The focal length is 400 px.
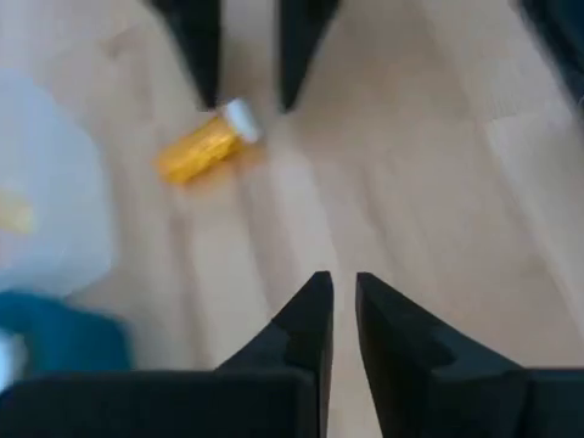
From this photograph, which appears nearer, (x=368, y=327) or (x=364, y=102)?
(x=368, y=327)

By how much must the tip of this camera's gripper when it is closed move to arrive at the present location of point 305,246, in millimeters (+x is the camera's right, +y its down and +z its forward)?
(-7, -5, 105)

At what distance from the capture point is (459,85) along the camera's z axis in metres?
0.211

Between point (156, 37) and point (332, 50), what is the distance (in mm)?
138

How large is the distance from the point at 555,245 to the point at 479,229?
3.3 centimetres

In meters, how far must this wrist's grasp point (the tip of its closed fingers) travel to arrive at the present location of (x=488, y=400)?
0.069

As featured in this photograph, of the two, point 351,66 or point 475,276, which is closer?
point 475,276

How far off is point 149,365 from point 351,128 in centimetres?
17.7

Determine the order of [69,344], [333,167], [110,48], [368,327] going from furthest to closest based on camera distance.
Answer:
[110,48] > [333,167] > [69,344] > [368,327]

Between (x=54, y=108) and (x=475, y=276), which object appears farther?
(x=54, y=108)

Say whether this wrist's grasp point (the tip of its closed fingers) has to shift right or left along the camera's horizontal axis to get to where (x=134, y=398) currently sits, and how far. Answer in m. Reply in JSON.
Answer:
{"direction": "left", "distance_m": 0.029}

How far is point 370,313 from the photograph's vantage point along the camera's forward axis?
85 millimetres

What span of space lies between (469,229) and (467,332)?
0.049 m

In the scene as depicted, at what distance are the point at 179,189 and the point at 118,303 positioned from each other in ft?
0.257

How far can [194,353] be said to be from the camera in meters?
0.218

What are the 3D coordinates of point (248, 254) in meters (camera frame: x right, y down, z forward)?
(-0.024, 0.020, 0.223)

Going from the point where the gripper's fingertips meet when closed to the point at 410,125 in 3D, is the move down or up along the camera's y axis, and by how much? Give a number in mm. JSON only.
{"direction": "up", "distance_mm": 71}

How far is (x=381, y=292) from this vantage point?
90 mm

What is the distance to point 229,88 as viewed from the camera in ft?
0.853

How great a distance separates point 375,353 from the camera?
83mm

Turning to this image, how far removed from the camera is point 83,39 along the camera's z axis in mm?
319

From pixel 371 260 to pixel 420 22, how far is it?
14.5cm

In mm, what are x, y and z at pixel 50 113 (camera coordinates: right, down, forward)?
(-184, -80, 307)

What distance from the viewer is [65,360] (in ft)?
0.580

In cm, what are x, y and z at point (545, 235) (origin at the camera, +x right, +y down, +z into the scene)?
(11.9, 0.8, 17.8)

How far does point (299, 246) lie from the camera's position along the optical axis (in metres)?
0.215

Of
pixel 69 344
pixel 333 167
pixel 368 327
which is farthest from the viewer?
pixel 333 167
